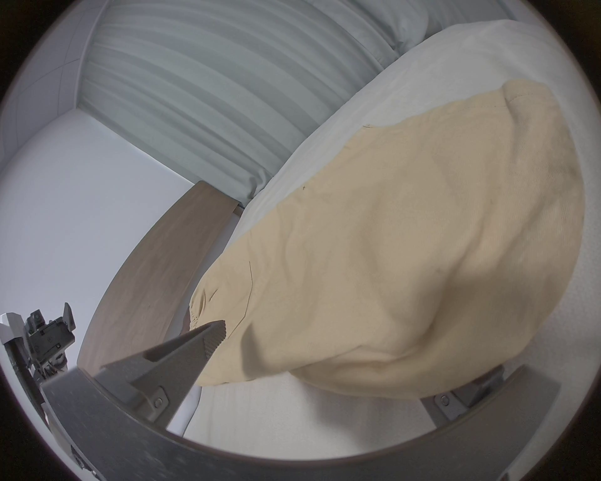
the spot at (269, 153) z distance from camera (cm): 102.5
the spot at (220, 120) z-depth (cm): 85.1
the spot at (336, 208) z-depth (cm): 12.7
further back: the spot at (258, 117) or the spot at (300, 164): spot at (258, 117)
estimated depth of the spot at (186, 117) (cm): 80.7
